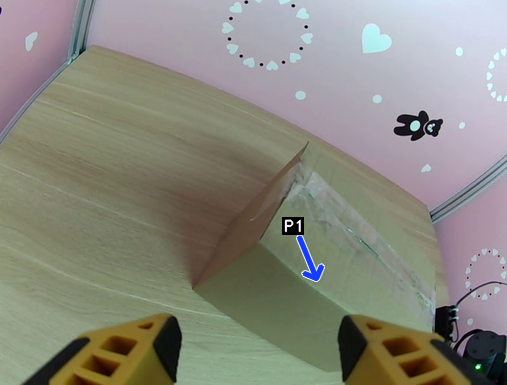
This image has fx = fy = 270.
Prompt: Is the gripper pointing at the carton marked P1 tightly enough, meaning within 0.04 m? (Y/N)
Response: N

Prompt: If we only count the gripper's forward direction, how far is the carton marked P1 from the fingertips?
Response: 0.073 m

